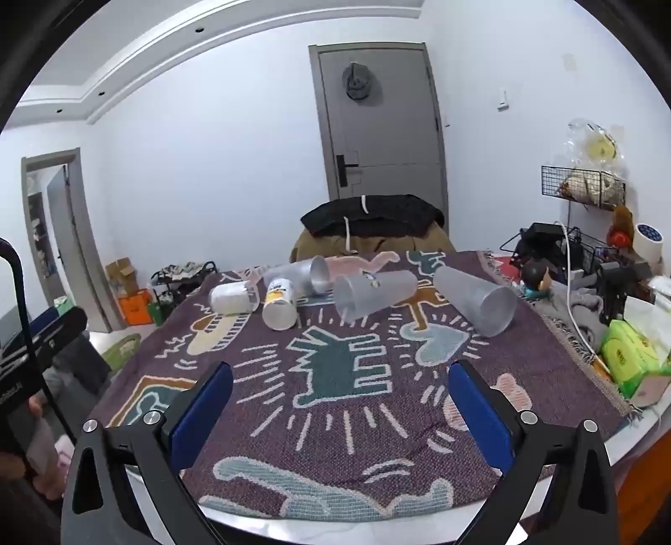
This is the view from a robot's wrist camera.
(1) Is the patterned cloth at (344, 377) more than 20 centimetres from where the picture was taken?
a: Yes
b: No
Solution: a
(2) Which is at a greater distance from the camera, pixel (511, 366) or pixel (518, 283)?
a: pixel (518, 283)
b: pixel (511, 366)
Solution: a
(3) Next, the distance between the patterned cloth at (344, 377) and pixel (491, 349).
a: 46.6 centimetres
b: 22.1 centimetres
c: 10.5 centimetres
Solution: b
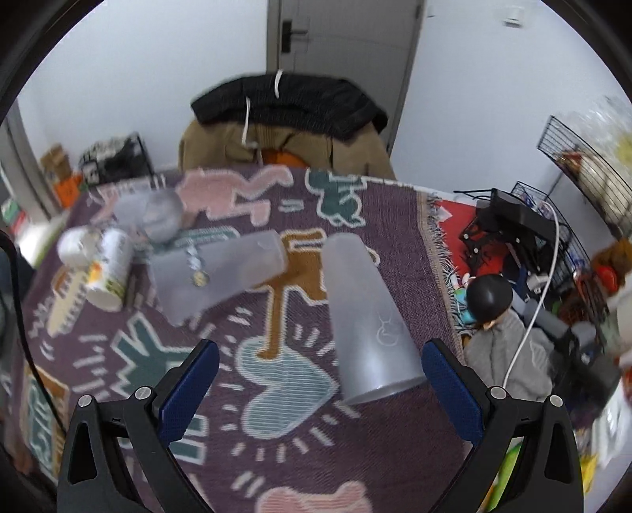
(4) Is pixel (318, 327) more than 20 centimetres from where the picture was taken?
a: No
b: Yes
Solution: b
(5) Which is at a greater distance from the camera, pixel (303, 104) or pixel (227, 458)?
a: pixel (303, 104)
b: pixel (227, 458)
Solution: a
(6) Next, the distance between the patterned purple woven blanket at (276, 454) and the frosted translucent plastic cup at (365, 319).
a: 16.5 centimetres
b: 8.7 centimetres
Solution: a
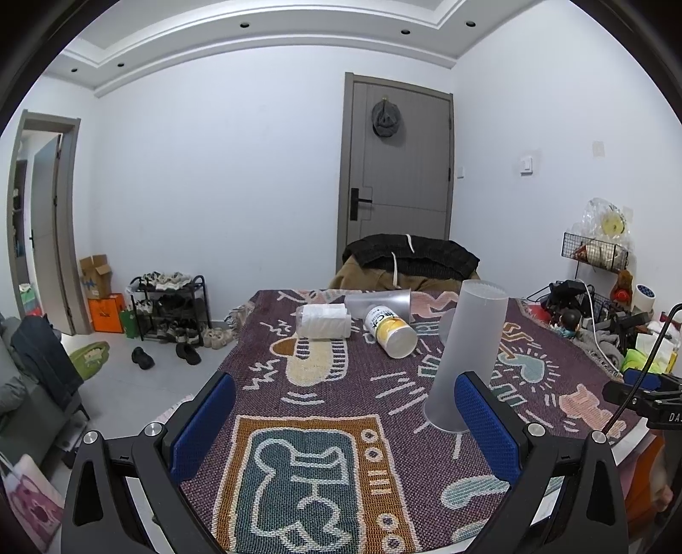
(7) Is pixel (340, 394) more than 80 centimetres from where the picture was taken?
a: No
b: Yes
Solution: a
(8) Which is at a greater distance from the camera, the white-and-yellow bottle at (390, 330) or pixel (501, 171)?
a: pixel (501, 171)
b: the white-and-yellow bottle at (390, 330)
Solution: a
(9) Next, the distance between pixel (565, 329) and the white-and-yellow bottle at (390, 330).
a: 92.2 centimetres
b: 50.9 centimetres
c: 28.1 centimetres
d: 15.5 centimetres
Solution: b
